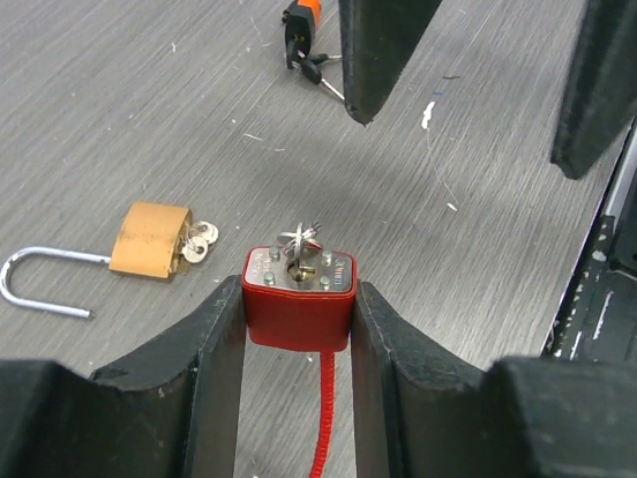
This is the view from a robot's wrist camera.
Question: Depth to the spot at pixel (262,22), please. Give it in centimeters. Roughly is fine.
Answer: Somewhere near 44 centimeters.

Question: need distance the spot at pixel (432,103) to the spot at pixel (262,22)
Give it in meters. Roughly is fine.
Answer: I get 0.19 meters.

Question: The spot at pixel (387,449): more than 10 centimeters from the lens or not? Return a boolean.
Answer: False

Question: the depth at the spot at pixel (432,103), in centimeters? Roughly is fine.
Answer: Roughly 40 centimeters.

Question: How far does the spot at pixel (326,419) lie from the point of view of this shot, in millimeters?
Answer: Roughly 188 millimeters.

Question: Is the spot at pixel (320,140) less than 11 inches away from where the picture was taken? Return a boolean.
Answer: False

